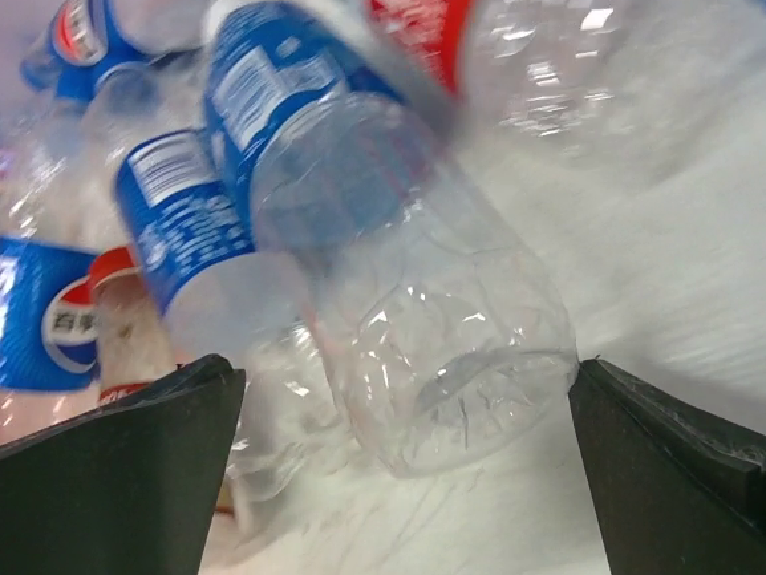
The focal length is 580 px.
(1) From the camera's view, would pushing the red label @ column 417, row 7 on its right side make it slide toward the blue label @ column 33, row 344? Answer in JSON.
Solution: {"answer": "yes"}
(2) If you trim the photo inward from its left edge, which gets cut off first, the red label @ column 417, row 7 or the blue label @ column 33, row 344? Answer in JSON.
Solution: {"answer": "the blue label"}
(3) Picture a shutter sliding up over the image from the bottom. Which gets covered first: the blue label @ column 33, row 344 or the red label @ column 417, row 7? Answer in JSON.
Solution: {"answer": "the blue label"}
(4) A graduated filter darkens the photo progressively toward its bottom edge. Which of the blue label @ column 33, row 344 or the red label @ column 417, row 7 gets darkened more? Answer in JSON.
Solution: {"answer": "the blue label"}
